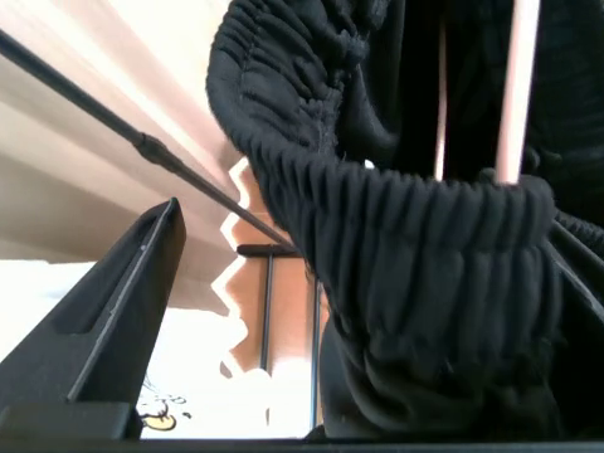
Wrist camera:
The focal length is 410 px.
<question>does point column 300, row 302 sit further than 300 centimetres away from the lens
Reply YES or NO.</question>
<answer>NO</answer>
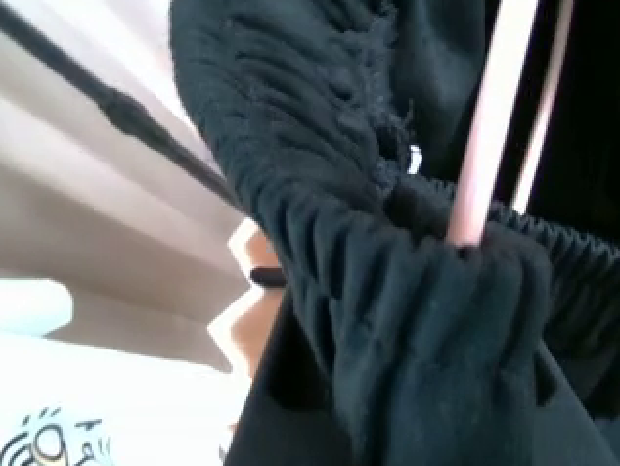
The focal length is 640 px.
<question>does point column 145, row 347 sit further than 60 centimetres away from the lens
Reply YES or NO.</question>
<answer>YES</answer>
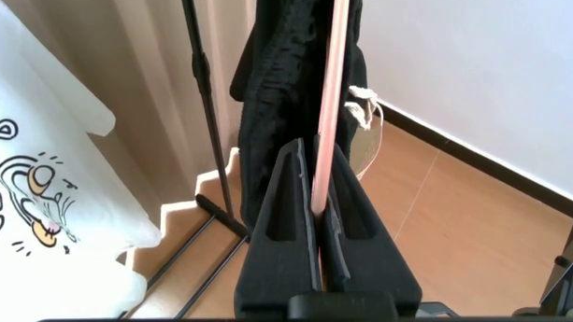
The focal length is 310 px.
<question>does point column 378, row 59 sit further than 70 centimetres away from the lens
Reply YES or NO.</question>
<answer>YES</answer>
